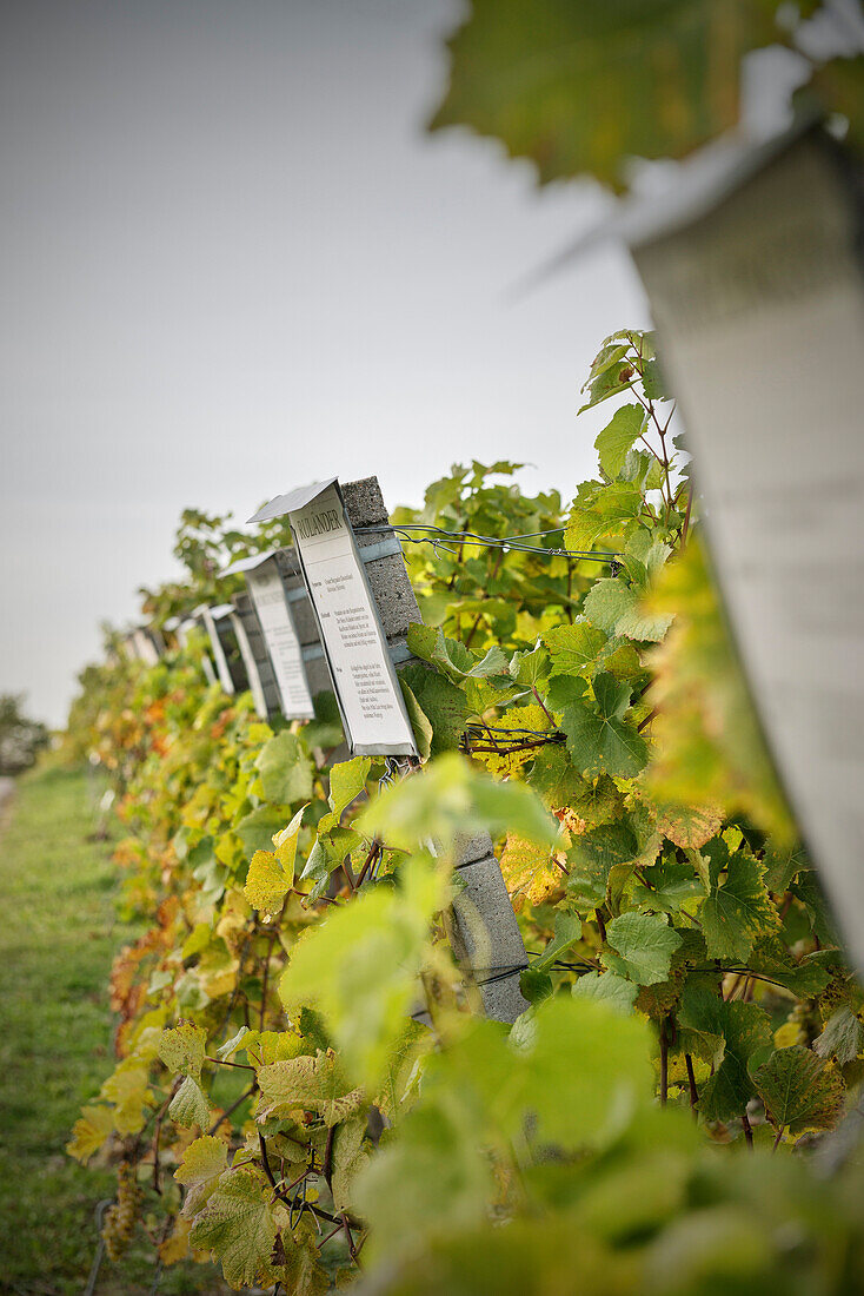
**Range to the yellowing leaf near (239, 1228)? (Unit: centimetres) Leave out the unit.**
109.9

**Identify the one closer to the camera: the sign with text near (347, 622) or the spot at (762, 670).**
spot at (762, 670)

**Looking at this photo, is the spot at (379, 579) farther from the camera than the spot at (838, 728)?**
yes

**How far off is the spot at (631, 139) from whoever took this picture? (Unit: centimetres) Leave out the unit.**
61.5

